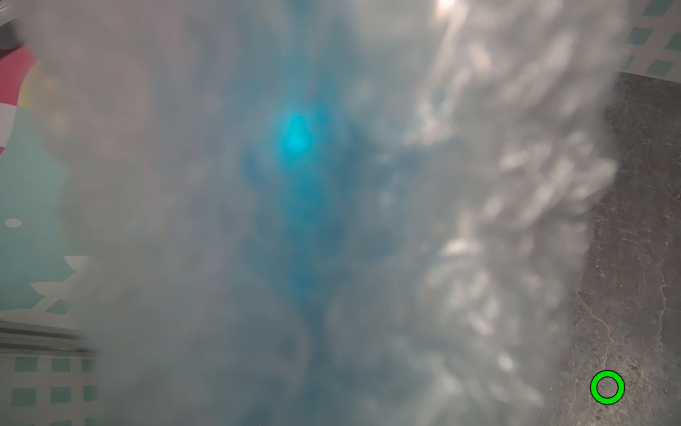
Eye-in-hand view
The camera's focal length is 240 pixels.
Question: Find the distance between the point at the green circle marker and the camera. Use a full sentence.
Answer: The photo places the point at the green circle marker at a depth of 28.3 centimeters.

